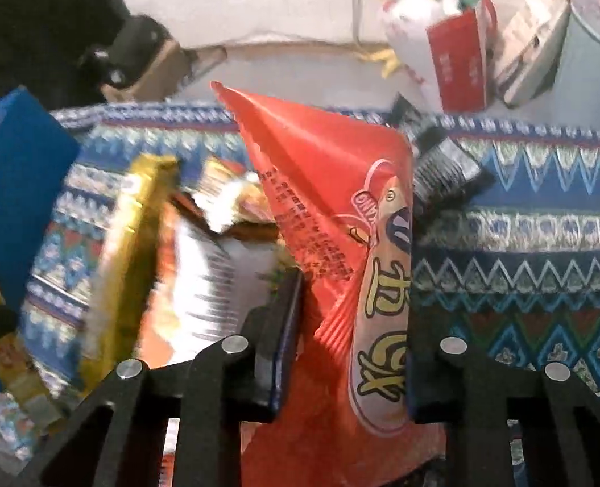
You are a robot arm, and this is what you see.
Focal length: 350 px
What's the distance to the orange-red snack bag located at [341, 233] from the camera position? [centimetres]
The orange-red snack bag located at [341, 233] sits about 11.2 centimetres away.
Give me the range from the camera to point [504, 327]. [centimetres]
Maybe 19.5 centimetres.
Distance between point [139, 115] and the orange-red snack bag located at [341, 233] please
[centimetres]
Best guess: 30.5 centimetres.
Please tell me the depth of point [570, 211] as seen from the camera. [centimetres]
Roughly 19.4 centimetres from the viewpoint.
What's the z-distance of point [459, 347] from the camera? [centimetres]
7.7 centimetres.
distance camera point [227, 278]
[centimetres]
Its depth is about 15.1 centimetres.
